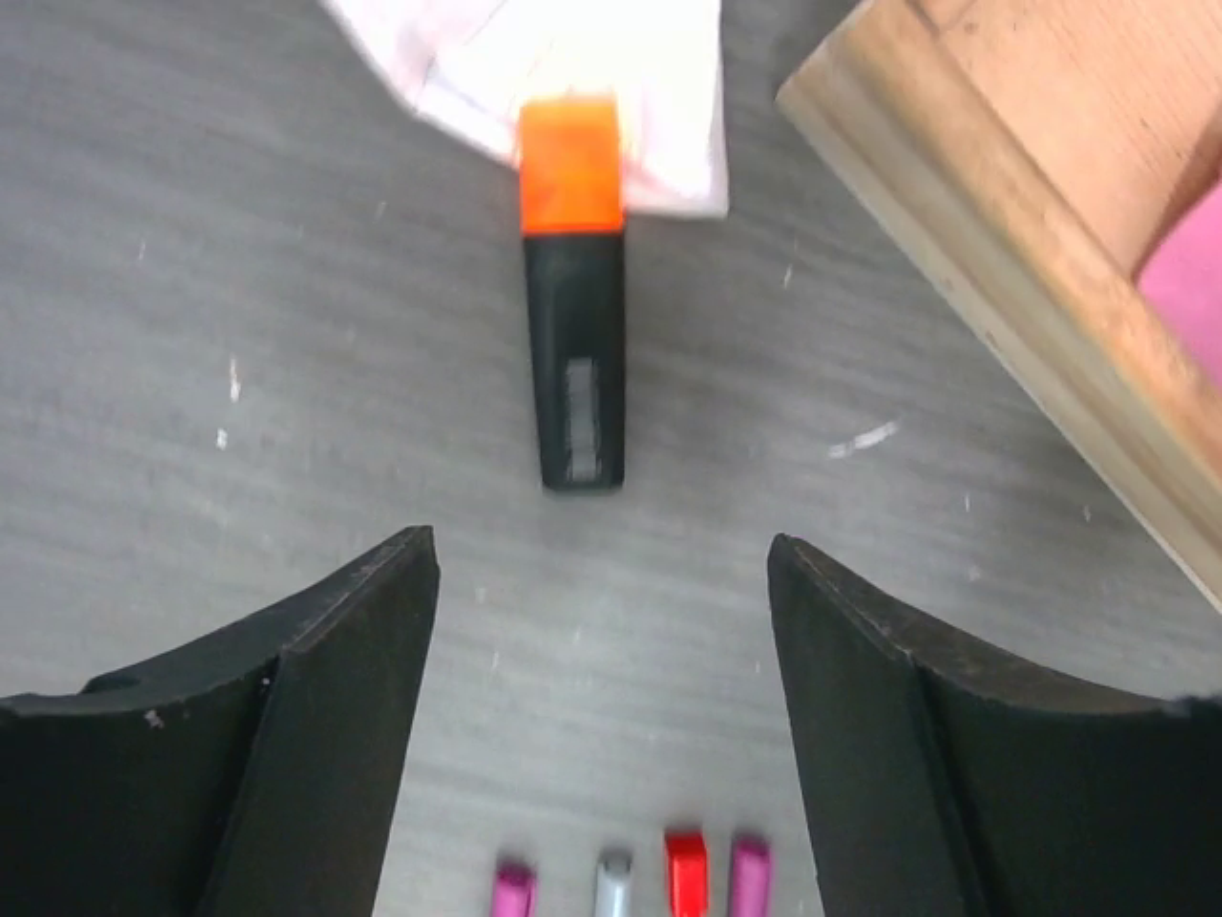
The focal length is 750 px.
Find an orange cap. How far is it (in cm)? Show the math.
Location: (568, 165)
Edge pixels: (566, 95), (572, 233)
Span in pixels = sqrt((572 - 566)^2 + (233 - 95)^2) = 138 px
Actual span: about 3.5 cm
Distance from the camera = focal length * actual span / span in pixels = 750 * 3.5 / 138 = 19.0 cm
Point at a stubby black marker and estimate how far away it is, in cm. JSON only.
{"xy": [577, 373], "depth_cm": 20.6}
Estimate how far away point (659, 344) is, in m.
0.220
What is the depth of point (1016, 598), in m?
0.248
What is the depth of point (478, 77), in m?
0.195
